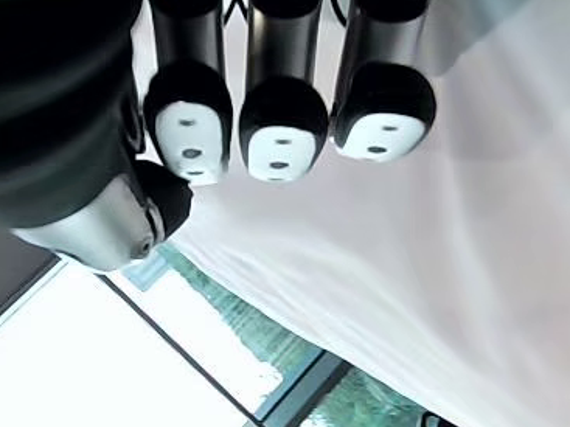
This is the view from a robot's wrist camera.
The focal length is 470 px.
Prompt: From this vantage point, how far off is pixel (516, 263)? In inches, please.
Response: 6.6 in.

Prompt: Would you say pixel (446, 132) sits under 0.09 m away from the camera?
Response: No.

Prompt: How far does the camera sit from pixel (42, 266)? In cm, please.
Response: 203.7 cm.

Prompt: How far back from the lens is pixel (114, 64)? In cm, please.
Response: 6.0 cm.

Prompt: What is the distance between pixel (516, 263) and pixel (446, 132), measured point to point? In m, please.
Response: 0.054 m.

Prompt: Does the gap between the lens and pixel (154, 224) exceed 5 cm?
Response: Yes.

